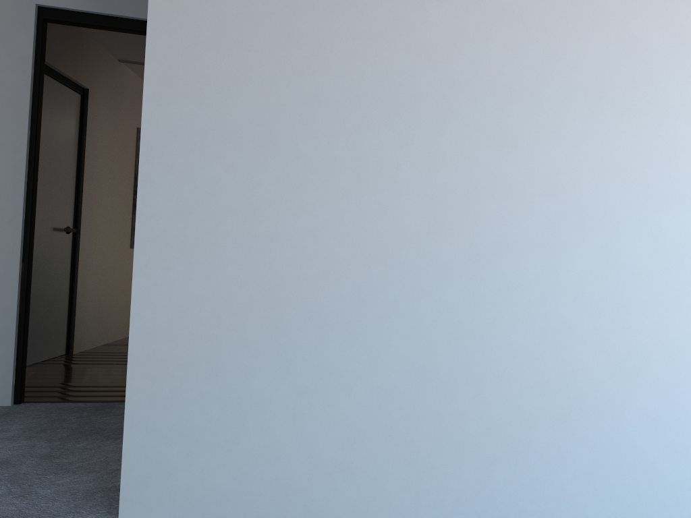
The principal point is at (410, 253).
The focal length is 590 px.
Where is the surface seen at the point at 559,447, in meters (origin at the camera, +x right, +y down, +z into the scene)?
(0.49, 0.64, 1.94)

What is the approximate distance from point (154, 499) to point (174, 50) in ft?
4.57

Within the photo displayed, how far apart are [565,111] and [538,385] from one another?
91 centimetres

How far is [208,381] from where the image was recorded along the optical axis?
185 centimetres

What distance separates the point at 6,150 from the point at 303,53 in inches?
82.9

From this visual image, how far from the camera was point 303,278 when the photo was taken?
6.16 ft

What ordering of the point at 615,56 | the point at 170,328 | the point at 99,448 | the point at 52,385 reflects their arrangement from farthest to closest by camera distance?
the point at 52,385
the point at 99,448
the point at 615,56
the point at 170,328

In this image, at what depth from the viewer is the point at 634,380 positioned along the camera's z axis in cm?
197

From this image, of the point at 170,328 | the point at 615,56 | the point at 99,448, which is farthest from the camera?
the point at 99,448

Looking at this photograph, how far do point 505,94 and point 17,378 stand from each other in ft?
9.42

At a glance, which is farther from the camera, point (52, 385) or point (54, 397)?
point (52, 385)

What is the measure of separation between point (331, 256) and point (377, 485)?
74cm

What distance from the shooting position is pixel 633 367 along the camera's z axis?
1969mm

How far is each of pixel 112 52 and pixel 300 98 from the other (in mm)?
4014

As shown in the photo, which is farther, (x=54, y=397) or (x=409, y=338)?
(x=54, y=397)

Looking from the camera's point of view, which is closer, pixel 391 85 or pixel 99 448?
pixel 391 85

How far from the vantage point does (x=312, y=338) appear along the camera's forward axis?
1877 millimetres

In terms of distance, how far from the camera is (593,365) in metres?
1.96

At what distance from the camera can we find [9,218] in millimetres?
3062

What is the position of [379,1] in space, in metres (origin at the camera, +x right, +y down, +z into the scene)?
(-0.10, -0.81, 1.91)

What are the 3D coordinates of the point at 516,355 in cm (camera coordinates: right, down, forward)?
(34, 33, 193)

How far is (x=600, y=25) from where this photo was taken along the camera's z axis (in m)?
1.98

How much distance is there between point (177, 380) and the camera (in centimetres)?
184
